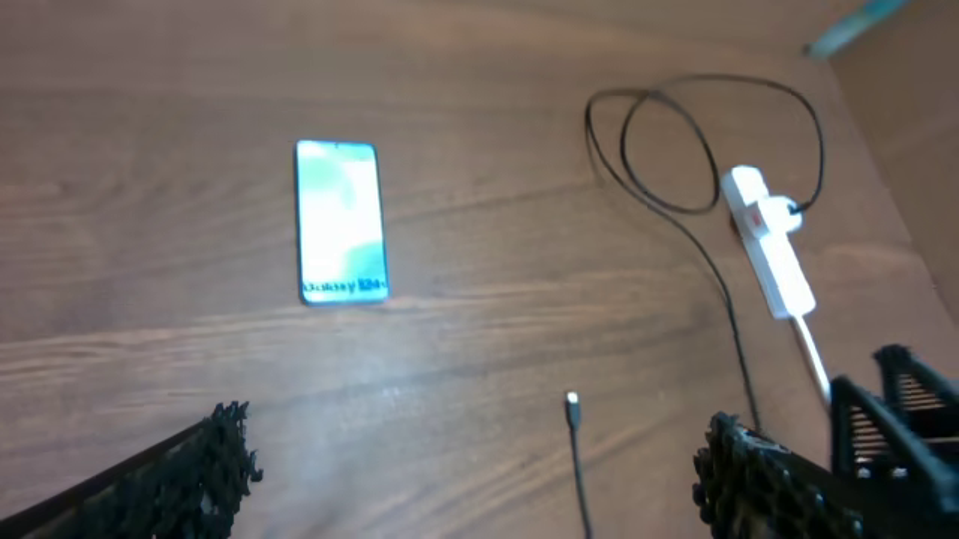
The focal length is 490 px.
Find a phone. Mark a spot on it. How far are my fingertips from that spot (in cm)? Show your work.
Where the fingertips would meet: pixel (475, 442), depth ≈ 9.5 cm
Phone: pixel (345, 276), depth ≈ 42.3 cm
Ahead = object depth − fingertip depth = 42.3 − 9.5 = 32.8 cm
Right of the fingertips ≈ -11.6 cm
Down from the fingertips ≈ -2.9 cm
Straight-line distance = √(ahead² + right² + down²) = √(32.8² + (-11.6)² + (-2.9)²) = 34.9 cm
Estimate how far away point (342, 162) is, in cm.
45.6
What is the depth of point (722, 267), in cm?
62.0
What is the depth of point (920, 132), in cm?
79.8
